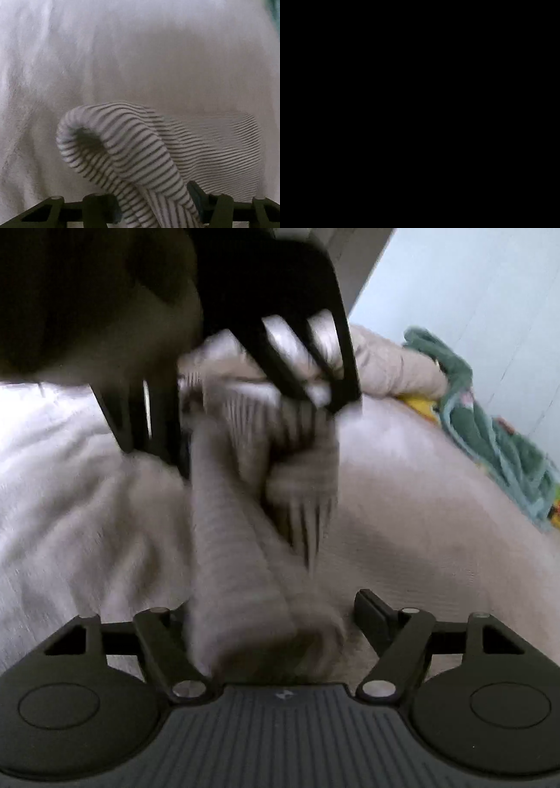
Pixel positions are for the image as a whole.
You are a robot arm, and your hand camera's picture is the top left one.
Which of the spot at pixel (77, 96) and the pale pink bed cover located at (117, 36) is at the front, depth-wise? the spot at pixel (77, 96)
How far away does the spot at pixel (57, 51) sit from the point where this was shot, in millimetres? 167 millimetres
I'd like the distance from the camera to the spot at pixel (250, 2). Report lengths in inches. 20.7 inches
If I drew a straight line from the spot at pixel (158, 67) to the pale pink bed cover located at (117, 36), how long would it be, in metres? 0.062 metres
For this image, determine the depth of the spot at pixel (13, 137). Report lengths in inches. 5.3 inches
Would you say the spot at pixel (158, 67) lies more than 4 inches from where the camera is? yep
